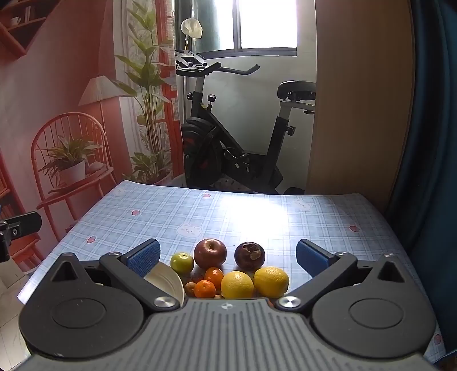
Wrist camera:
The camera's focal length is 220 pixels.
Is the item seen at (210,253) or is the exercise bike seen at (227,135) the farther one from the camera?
The exercise bike.
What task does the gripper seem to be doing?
It seems to be getting ready to pick up or sort items on the table.
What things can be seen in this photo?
Gripper, fruit, round pale dish, table, exercise bike, chair, potted plants, lamp, curtain, window.
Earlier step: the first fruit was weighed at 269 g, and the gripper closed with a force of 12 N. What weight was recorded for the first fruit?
The first fruit was recorded at 269 g.
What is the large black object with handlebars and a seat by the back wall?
It is an exercise bike.
